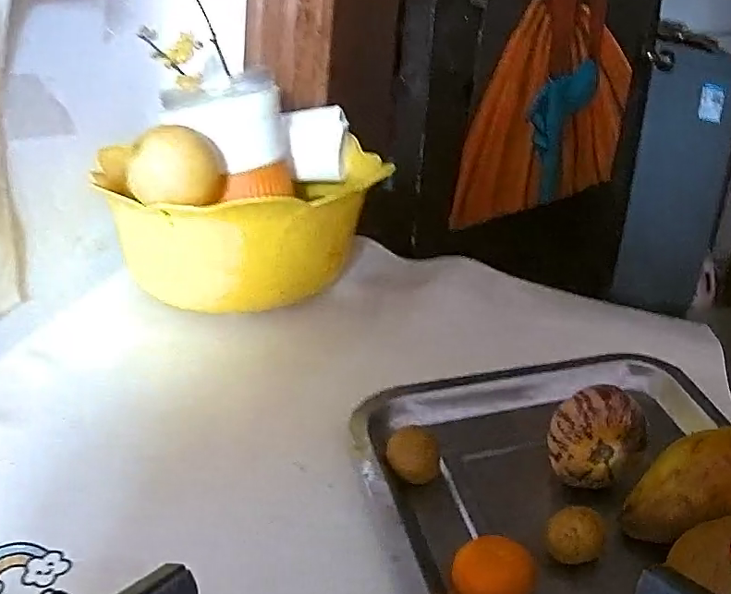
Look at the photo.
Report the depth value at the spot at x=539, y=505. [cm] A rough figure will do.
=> About 30 centimeters.
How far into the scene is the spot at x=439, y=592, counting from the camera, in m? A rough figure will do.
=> About 0.25 meters.
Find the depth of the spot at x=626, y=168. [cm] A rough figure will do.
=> About 134 centimeters.
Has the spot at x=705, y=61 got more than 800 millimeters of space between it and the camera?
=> Yes.
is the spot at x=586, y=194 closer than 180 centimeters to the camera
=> Yes.
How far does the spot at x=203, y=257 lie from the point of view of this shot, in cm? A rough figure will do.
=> About 42 centimeters.
